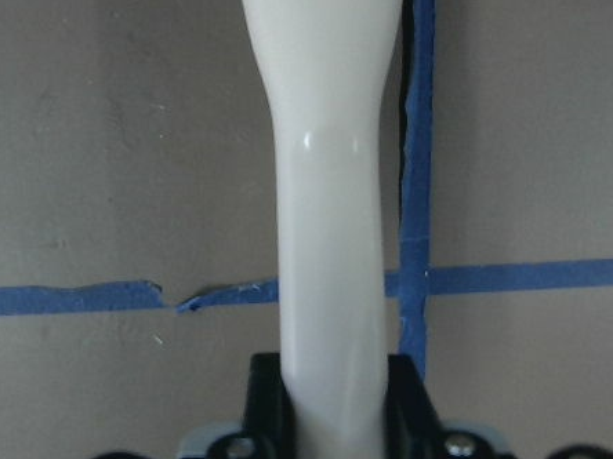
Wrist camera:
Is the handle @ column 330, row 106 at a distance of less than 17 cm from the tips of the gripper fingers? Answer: yep
